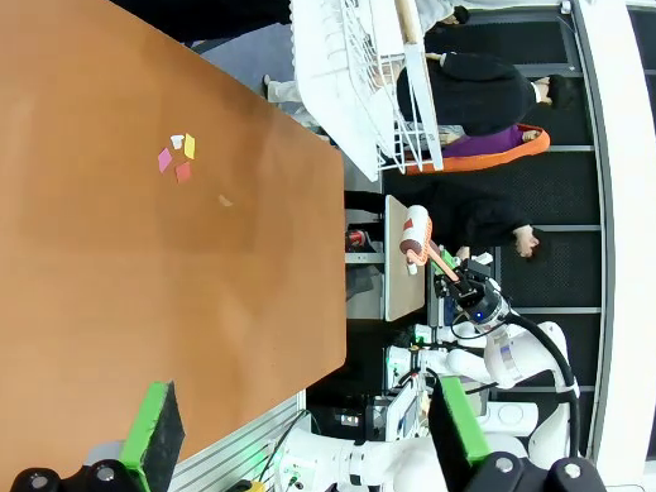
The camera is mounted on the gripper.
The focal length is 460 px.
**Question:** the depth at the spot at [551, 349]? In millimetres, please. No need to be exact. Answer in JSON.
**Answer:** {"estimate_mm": 830}

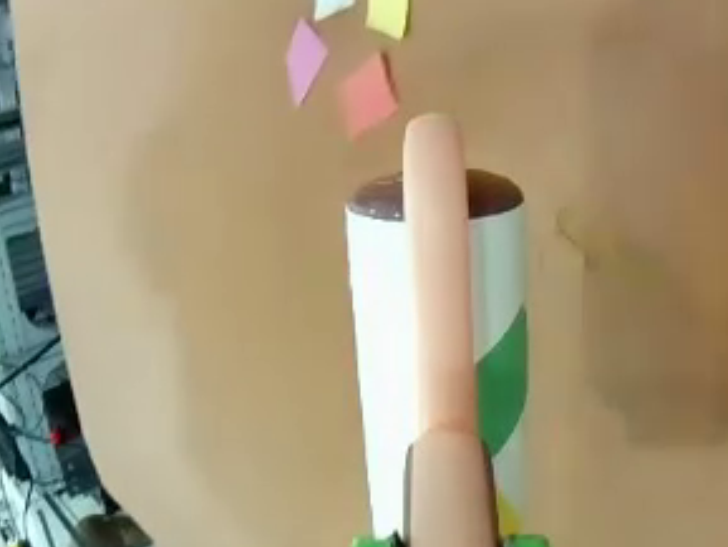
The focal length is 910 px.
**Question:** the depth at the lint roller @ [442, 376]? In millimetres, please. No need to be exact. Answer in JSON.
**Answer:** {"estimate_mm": 193}

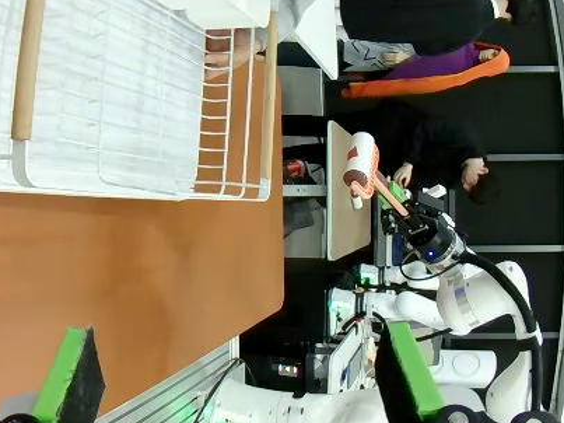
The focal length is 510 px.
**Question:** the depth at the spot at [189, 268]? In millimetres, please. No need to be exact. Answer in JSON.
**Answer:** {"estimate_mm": 784}

